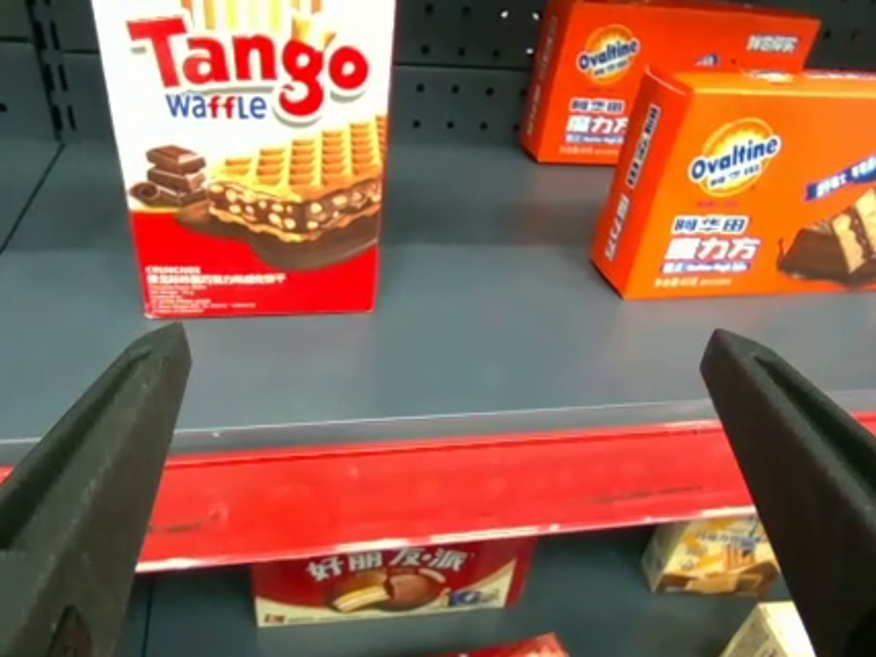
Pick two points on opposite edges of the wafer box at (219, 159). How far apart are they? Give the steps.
Physical size ≈ 10.6 cm
Edge pixels: (120, 159), (386, 159)
Size in the image = 386 − 120 = 266 px
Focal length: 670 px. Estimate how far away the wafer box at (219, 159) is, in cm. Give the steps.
Distance from the camera = focal length × physical size / size in the image = 670 × 10.6 / 266 = 26.7 cm
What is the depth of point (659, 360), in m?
0.299
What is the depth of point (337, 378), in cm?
27.1
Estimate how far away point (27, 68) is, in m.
0.432
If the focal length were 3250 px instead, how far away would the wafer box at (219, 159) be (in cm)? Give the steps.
Distance from the camera = focal length × physical size / size in the image = 3250 × 10.6 / 266 = 129.5 cm
